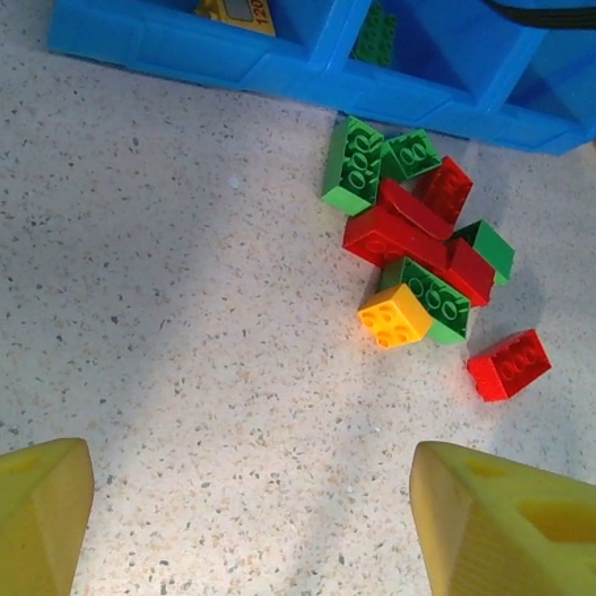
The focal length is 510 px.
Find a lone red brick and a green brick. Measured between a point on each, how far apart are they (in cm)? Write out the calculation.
Lone red brick: at (507, 365), depth: about 35.8 cm
Green brick: at (375, 38), depth: about 39.1 cm
Offset in the image plane: about 25.9 cm
Depth offset = 39.1 - 35.8 = 3.3 cm
Total distance = sqrt(offset in the image plane^2 + depth offset^2) = sqrt(25.9^2 + 3.3^2) = 26.1 cm
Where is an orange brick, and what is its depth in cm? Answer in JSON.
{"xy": [395, 316], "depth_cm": 30.9}
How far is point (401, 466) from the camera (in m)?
0.31
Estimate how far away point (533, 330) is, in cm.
37.9
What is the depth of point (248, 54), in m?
0.28
